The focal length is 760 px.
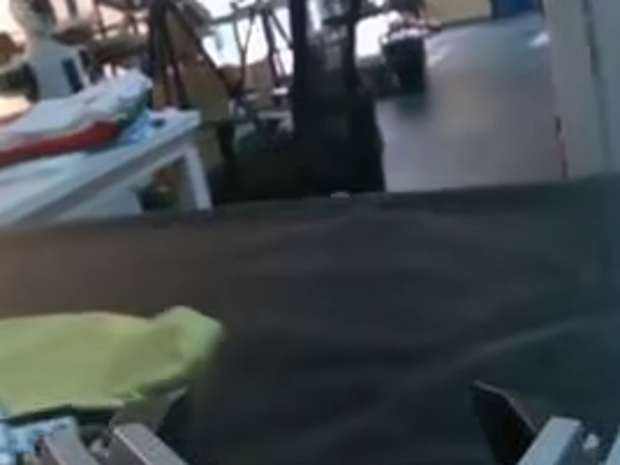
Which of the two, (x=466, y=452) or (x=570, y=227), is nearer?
(x=466, y=452)

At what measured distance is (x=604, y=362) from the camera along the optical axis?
36.0cm

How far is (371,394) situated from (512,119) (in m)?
3.722

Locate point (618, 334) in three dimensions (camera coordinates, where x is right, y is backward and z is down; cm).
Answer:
(15.2, -37.8, 5.0)

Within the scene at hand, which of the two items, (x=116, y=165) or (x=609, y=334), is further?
(x=116, y=165)

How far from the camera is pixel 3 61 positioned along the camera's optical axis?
428.1 centimetres

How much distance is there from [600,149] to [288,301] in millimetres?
835

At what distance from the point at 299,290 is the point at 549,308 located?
168mm

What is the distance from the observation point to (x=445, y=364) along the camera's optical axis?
0.389m

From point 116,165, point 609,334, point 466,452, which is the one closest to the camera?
point 466,452

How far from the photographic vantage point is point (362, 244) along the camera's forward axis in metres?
0.565

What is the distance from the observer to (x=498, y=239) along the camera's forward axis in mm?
513

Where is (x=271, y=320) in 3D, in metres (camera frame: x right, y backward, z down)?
(-0.024, -0.479, 0.055)

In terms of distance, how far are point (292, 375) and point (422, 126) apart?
3.917 m

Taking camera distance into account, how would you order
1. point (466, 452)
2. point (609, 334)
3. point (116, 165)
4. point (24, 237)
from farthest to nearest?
1. point (116, 165)
2. point (24, 237)
3. point (609, 334)
4. point (466, 452)

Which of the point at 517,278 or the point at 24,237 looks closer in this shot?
the point at 517,278

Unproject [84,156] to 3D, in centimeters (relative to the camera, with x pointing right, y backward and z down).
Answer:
(-35.1, -117.9, -11.9)

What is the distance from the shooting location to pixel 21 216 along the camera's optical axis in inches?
38.94

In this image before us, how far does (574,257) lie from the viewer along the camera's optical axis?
46.6cm

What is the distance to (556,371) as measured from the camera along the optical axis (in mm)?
361

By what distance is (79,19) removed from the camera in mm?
4962

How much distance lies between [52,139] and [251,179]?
89.9 centimetres

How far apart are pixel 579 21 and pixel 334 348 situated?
2.852 feet
